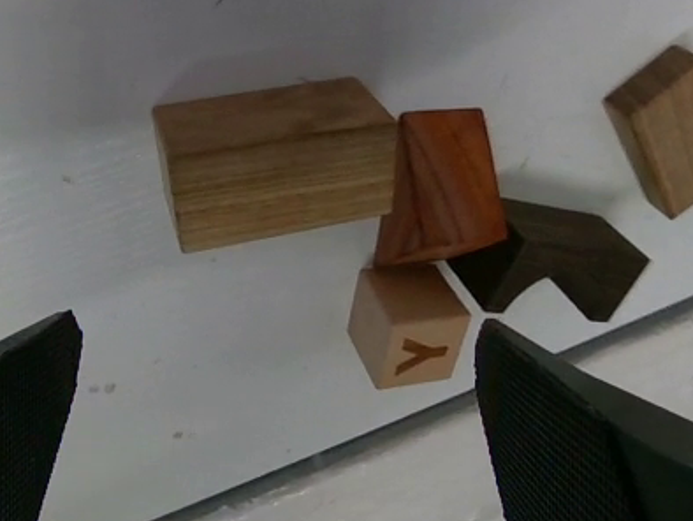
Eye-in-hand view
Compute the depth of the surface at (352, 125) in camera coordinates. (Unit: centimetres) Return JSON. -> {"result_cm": 17.4}
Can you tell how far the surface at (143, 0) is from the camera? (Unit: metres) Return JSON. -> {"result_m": 0.164}
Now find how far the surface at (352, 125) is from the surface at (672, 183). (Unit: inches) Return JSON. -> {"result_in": 5.5}
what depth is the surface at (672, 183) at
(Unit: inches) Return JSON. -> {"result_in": 9.9}
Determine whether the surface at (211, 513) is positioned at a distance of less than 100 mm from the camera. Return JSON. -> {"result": false}
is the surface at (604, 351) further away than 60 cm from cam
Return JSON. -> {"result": false}
